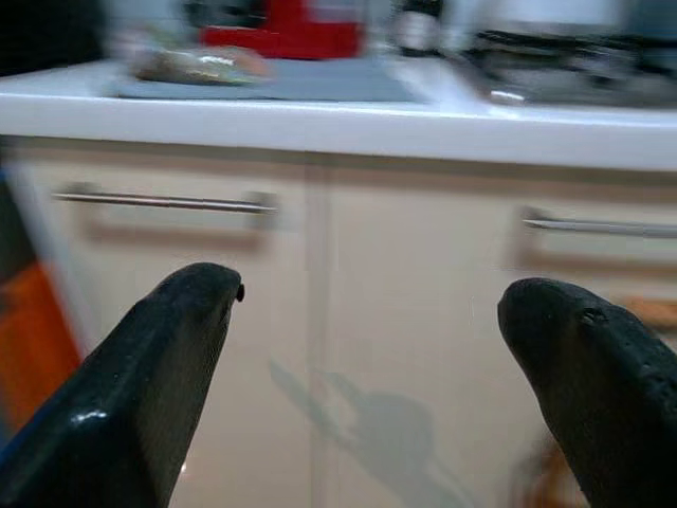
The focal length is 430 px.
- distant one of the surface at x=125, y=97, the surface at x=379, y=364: the surface at x=379, y=364
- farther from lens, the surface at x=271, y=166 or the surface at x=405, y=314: the surface at x=405, y=314
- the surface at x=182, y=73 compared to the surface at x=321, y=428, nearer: the surface at x=182, y=73
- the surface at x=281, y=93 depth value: 35.6 cm
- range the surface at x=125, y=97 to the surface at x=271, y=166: 11.8 cm
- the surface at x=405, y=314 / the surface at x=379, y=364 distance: 7.3 cm
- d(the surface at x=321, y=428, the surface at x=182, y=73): 41.3 cm
